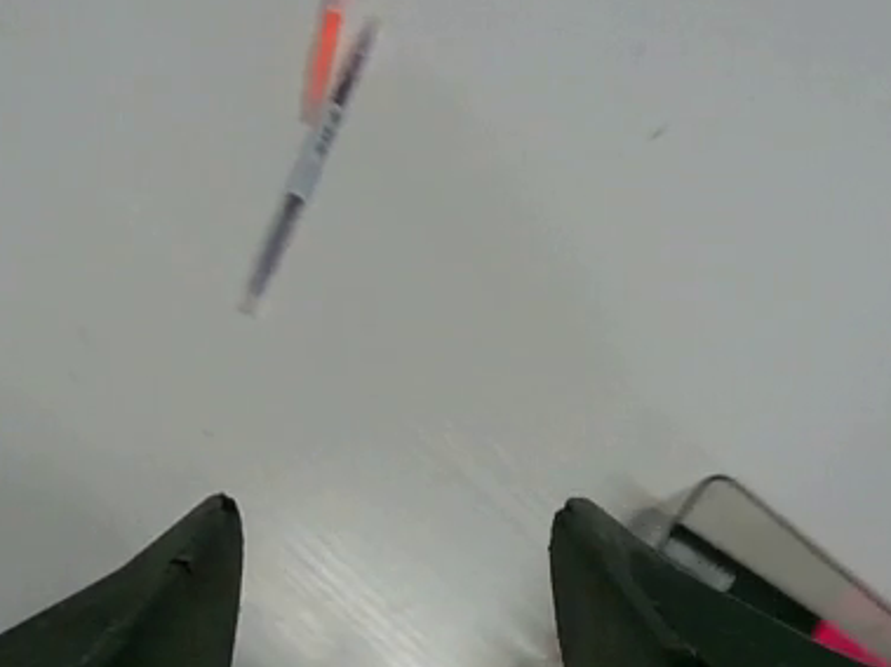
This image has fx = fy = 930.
Would a gripper entering from the left border of the photo reach the grey pen at pixel (304, 177) sooner than one entering from the right border?
yes
Gripper yanks the grey pen at pixel (304, 177) sideways, camera view: which way does it go, right or left?
right
